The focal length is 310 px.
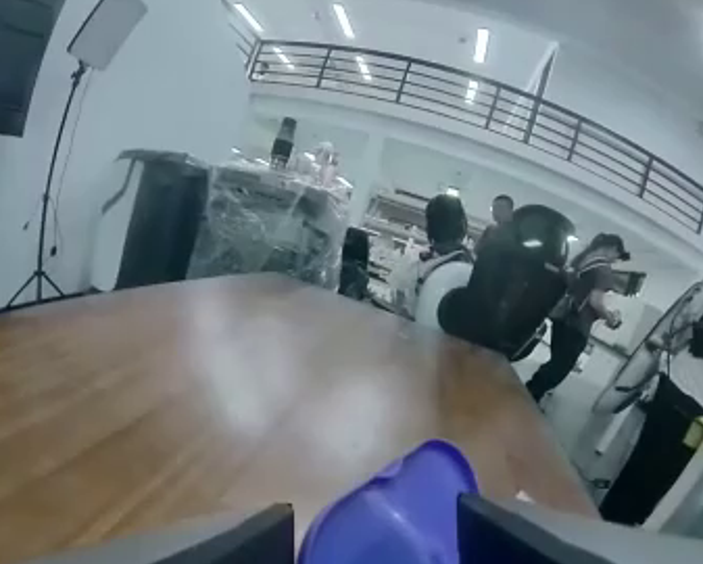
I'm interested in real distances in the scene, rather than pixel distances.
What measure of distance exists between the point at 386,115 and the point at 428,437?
4636mm

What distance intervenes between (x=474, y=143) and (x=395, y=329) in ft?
13.895

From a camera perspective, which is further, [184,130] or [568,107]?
[568,107]

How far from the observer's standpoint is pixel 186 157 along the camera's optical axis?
158.2cm

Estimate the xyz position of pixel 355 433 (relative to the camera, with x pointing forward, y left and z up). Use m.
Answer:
(0.227, -0.002, -0.118)

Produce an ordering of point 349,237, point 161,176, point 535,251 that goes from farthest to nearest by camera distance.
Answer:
point 349,237, point 161,176, point 535,251

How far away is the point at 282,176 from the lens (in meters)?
1.217

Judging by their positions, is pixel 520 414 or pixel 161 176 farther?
pixel 161 176

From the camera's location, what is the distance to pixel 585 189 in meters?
3.718

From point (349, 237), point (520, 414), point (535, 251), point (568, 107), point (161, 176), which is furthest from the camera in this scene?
point (568, 107)

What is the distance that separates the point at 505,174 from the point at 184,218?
3917 mm

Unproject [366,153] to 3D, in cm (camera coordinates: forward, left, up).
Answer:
(432.3, -18.1, 176.6)

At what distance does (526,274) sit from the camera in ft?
3.001

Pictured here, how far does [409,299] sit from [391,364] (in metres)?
0.865

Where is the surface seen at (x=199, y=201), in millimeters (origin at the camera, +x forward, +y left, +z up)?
(1638, 804, 445)

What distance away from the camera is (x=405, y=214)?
4830 millimetres

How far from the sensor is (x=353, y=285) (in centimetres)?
219.1

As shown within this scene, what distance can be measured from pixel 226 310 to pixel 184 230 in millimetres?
1430

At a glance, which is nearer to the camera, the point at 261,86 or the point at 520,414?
the point at 520,414

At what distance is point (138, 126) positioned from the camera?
1.864 m

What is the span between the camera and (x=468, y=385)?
1.318ft

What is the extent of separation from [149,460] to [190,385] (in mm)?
87

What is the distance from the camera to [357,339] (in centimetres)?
46.1
